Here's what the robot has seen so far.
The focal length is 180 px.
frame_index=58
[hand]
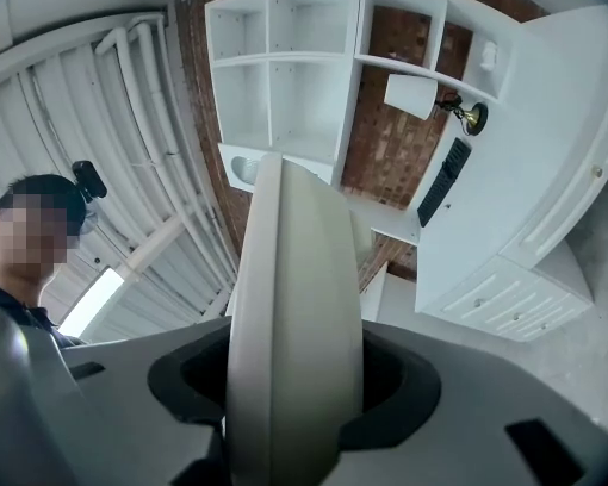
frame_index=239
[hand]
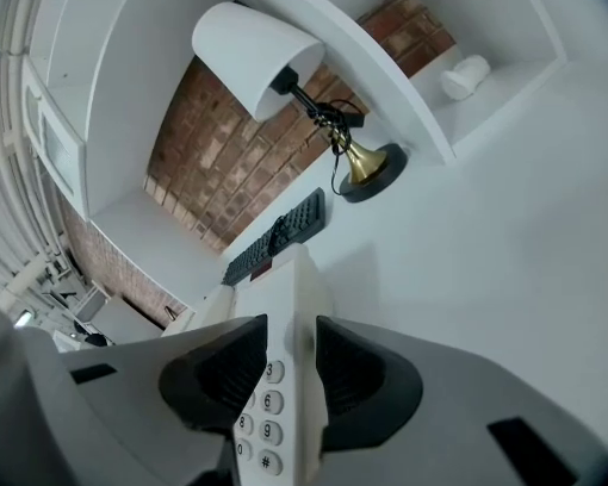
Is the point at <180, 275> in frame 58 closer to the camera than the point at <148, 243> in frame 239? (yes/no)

no

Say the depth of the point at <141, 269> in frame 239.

about 44.7 cm

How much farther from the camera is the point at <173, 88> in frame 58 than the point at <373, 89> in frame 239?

66.6 cm

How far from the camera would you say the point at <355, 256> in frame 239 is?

about 21.5 cm

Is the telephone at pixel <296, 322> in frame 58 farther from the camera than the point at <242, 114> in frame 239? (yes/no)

no

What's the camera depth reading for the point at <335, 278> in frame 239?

about 21.9 cm

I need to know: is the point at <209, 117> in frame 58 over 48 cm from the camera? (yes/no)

yes

